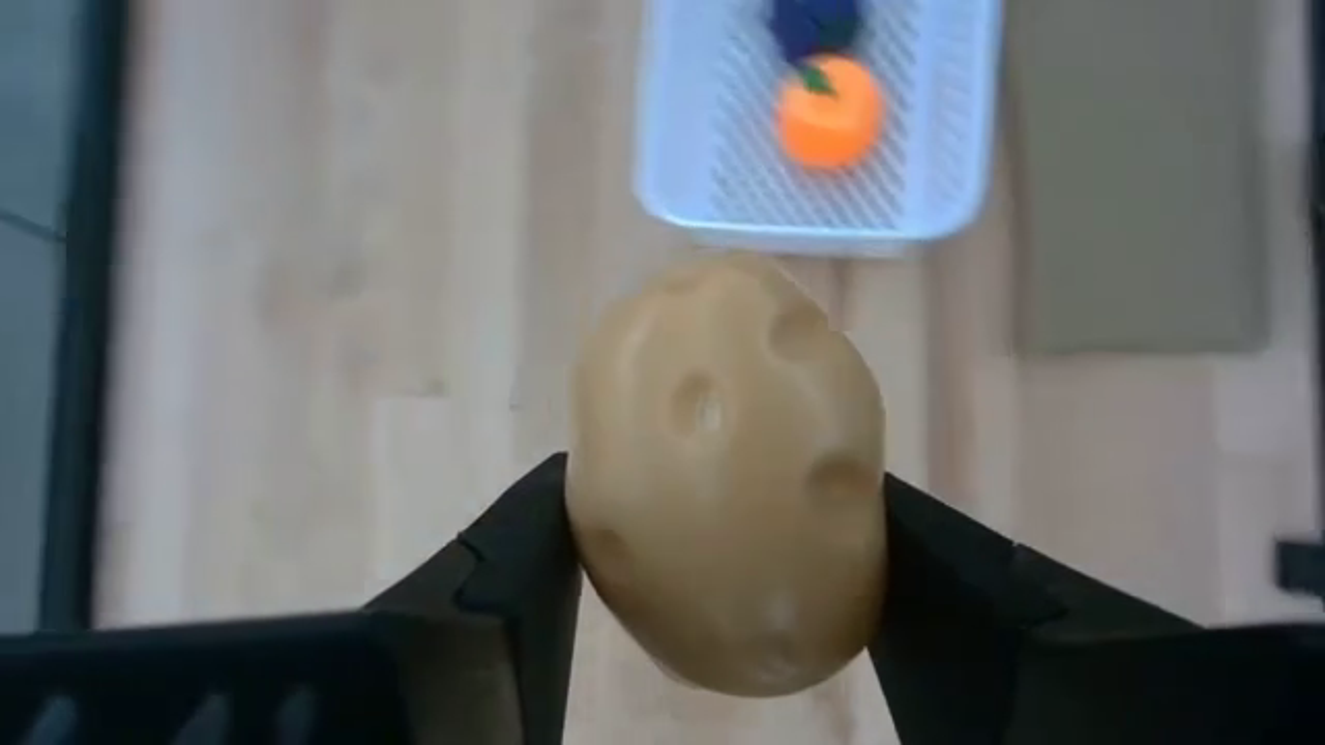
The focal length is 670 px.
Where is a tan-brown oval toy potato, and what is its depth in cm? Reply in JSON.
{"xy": [725, 477], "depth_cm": 7.7}
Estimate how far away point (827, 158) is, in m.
0.35
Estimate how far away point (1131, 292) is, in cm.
34.4
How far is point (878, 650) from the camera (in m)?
0.09
